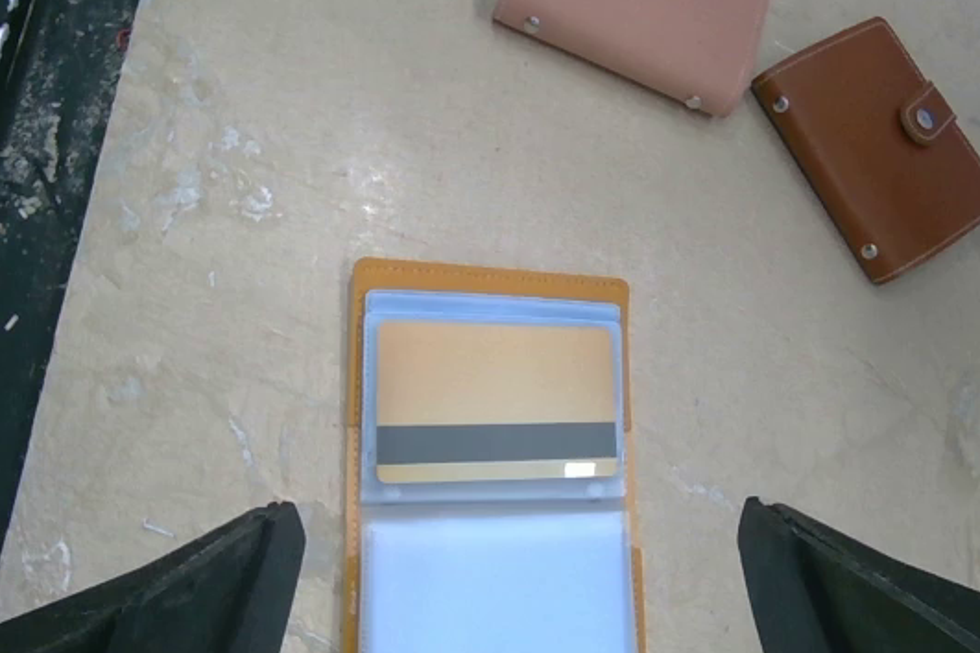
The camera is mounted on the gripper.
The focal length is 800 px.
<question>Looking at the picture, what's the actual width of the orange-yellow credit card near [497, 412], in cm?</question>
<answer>5 centimeters</answer>
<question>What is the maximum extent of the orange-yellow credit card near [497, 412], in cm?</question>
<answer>9 centimeters</answer>
